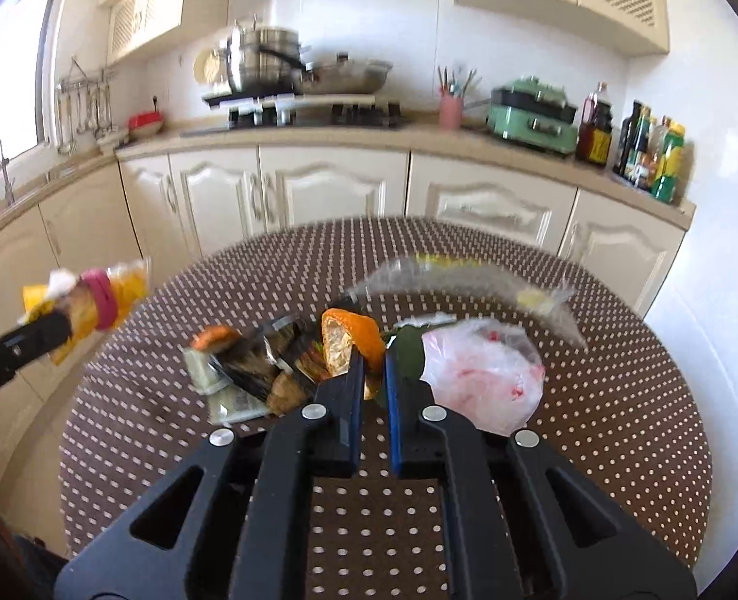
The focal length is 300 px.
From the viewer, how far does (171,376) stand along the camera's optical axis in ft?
0.601

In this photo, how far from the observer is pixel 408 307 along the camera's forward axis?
0.772 ft

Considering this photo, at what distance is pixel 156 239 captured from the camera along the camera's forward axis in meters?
1.045

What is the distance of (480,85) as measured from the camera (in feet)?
2.818

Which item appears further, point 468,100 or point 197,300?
point 468,100

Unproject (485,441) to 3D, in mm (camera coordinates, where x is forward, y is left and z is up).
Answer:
(72, -32, -40)

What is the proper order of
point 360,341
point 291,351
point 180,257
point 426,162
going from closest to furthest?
point 360,341
point 291,351
point 426,162
point 180,257

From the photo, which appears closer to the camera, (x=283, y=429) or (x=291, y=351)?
(x=283, y=429)

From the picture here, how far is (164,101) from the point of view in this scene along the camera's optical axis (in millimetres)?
1179

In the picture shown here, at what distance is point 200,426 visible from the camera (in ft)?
0.512

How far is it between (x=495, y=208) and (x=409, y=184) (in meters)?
0.211

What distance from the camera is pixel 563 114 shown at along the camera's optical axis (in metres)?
0.528

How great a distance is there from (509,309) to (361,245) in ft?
0.593

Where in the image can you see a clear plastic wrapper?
[469,281]

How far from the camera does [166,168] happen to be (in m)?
0.806

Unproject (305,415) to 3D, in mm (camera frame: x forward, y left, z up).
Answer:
(78, 18, -32)

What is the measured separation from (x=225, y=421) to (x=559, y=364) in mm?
249

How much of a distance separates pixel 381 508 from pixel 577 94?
1358 millimetres

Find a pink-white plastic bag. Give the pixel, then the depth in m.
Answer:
[484,374], 0.144 m
